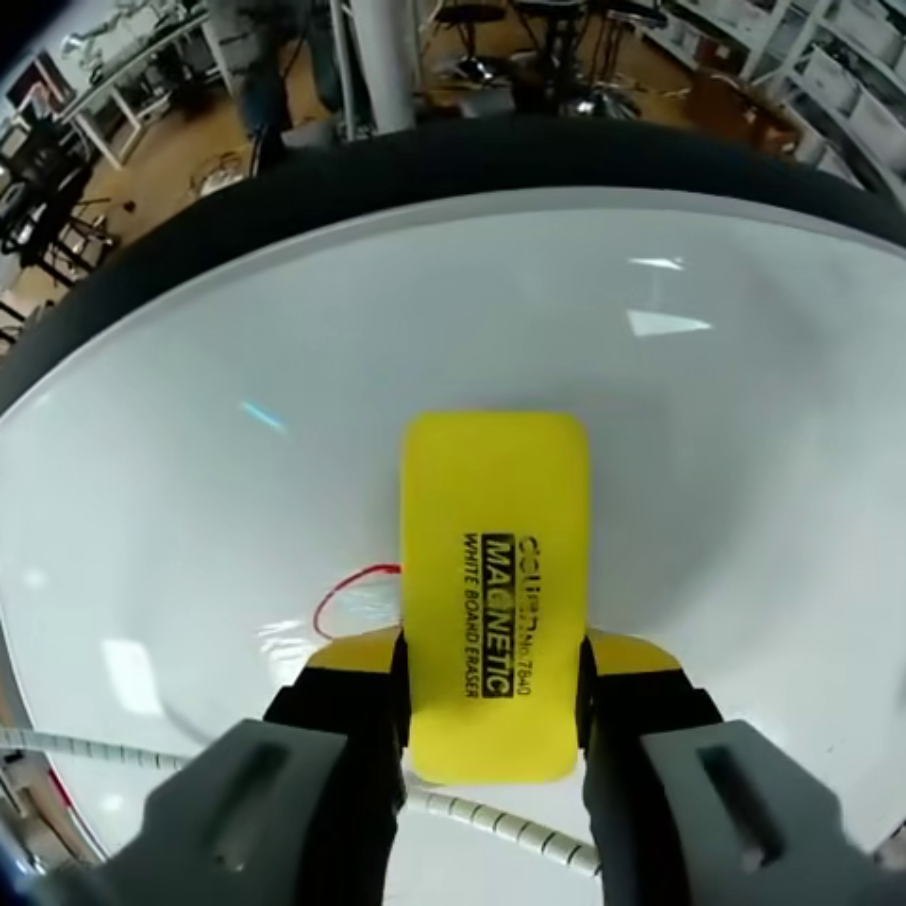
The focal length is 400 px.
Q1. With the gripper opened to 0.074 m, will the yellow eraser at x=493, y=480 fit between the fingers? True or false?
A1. True

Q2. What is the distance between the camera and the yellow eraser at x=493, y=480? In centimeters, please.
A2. 9

